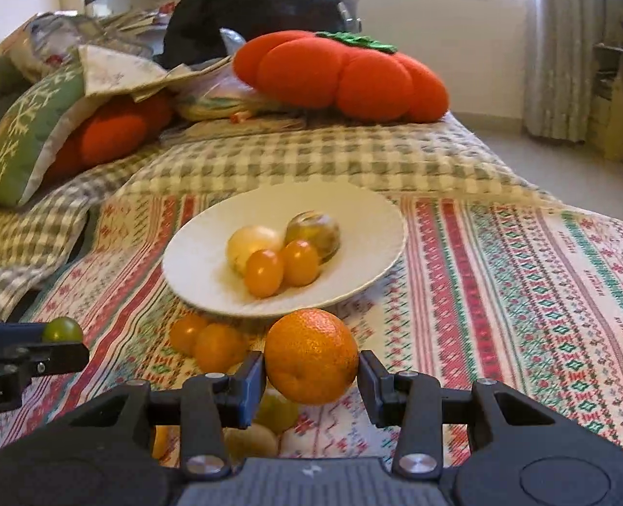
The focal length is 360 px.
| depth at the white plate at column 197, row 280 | 28.4 centimetres. |
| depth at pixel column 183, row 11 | 98.3 centimetres. |
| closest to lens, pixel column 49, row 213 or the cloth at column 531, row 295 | The cloth at column 531, row 295. |
